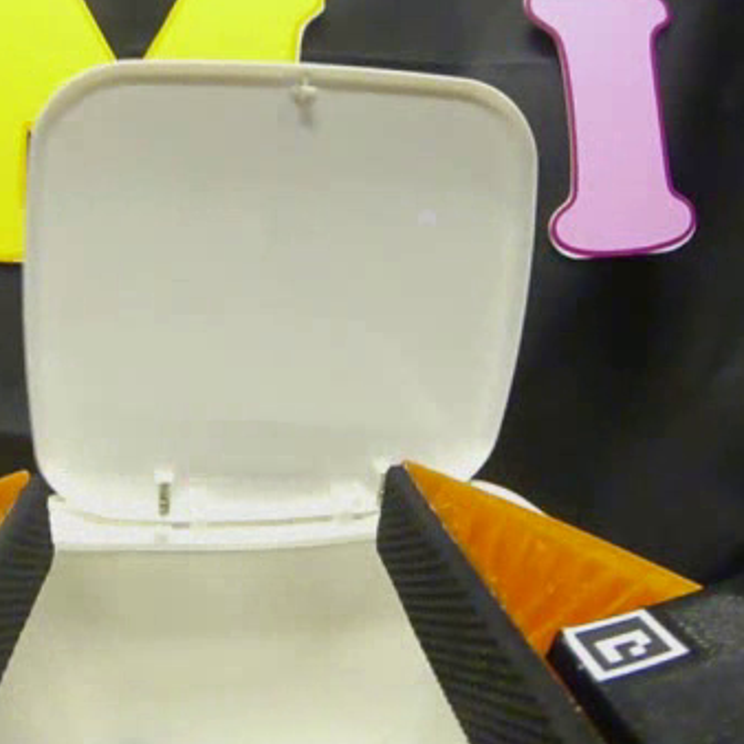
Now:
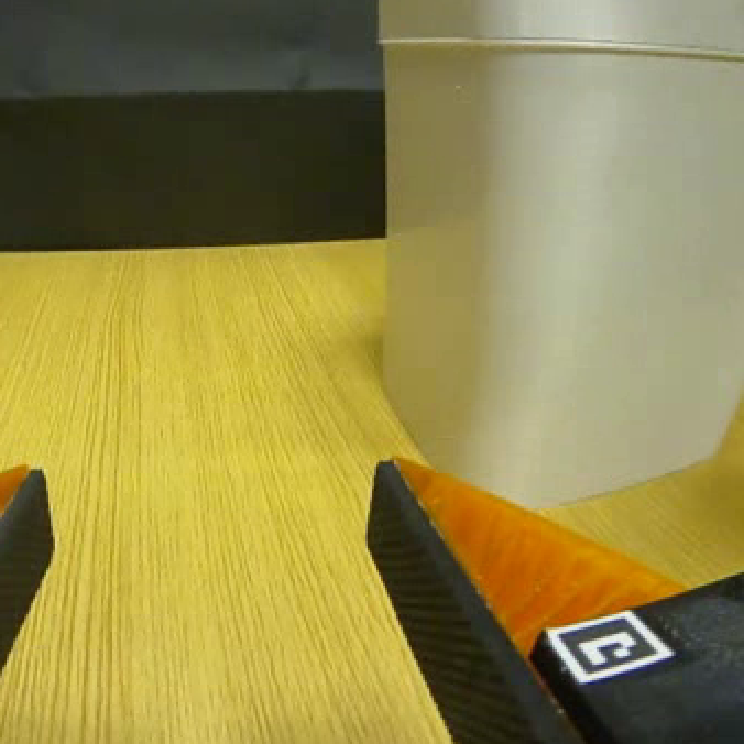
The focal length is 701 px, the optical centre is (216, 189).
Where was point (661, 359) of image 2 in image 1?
out of view
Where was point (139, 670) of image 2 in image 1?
out of view
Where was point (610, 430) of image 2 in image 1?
out of view
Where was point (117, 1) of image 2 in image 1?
out of view
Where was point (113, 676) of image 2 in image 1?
out of view
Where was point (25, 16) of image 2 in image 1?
out of view
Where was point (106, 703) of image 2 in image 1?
out of view
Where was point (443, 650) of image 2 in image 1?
on the gripper
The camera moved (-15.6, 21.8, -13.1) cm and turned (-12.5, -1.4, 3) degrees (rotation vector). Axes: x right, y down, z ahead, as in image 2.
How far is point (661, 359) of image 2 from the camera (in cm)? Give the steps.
Match in image 1: out of view, so can't triangulate
Depth ≈ 26.9 cm
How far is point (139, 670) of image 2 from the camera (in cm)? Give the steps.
Match in image 1: out of view, so can't triangulate
Depth ≈ 20.4 cm
